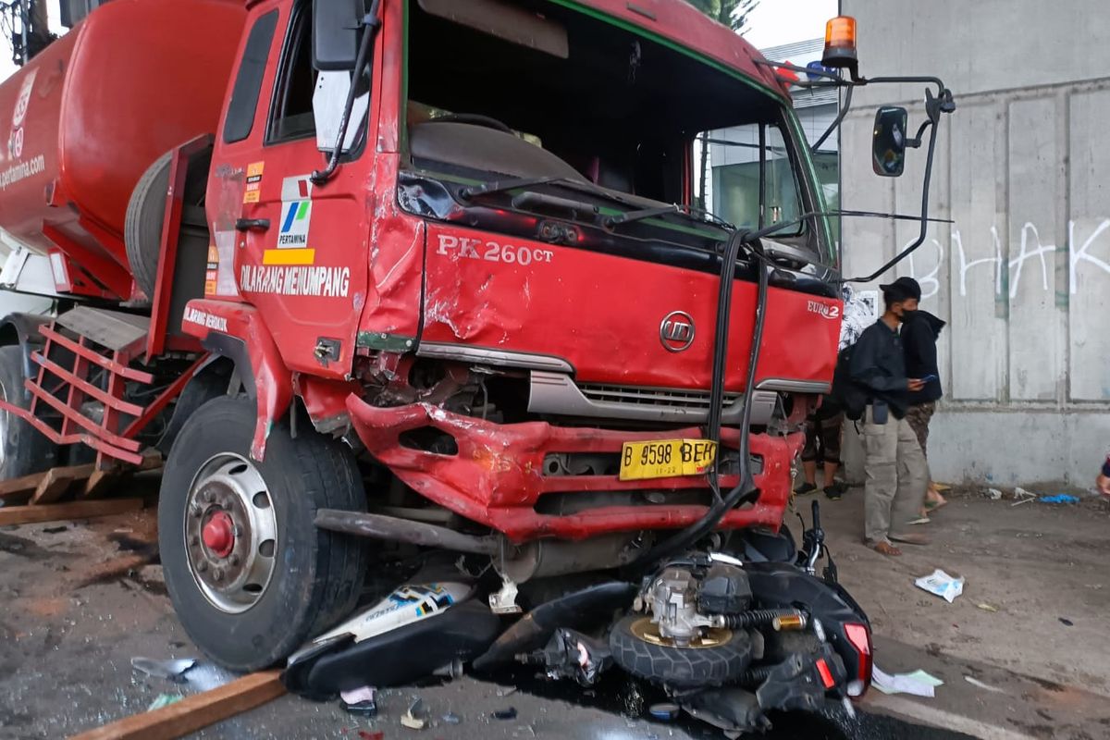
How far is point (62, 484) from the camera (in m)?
5.195
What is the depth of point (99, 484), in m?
5.316
